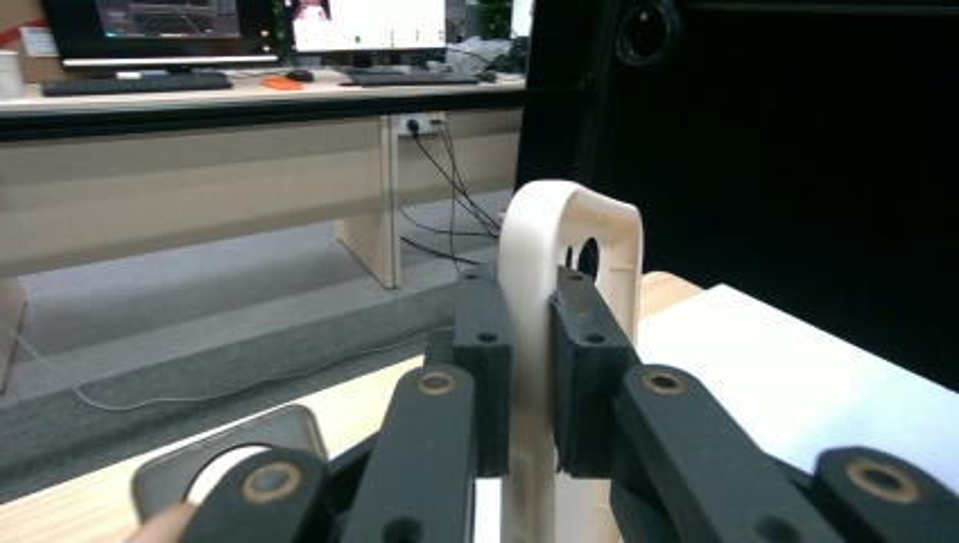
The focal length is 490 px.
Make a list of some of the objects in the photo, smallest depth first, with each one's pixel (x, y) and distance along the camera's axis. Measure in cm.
office desk: [96, 505]; 37.1 cm
office desk: [801, 392]; 48.1 cm
office desk: [84, 179]; 124.6 cm
computer monitor: [89, 35]; 140.3 cm
black keyboard: [209, 80]; 143.7 cm
power outlet: [426, 121]; 162.7 cm
black keyboard: [372, 78]; 165.6 cm

